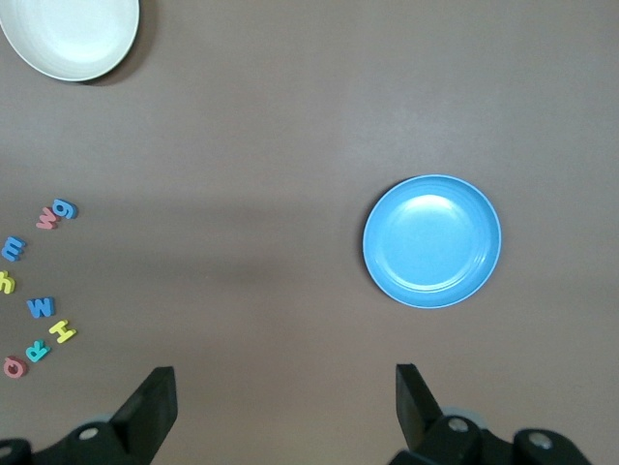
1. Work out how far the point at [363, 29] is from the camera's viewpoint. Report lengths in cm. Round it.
52 cm.
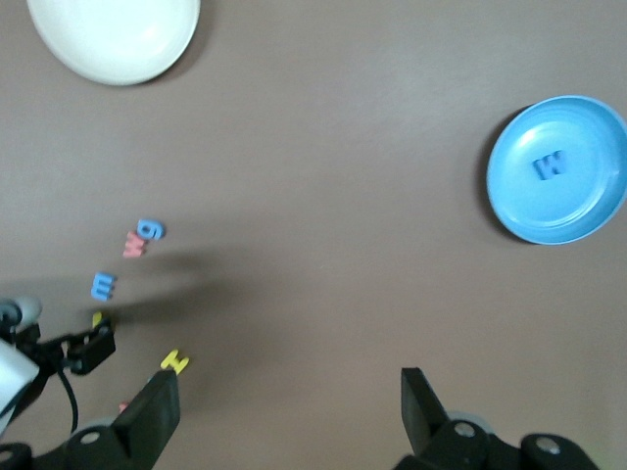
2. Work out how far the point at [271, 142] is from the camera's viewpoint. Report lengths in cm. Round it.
51 cm.
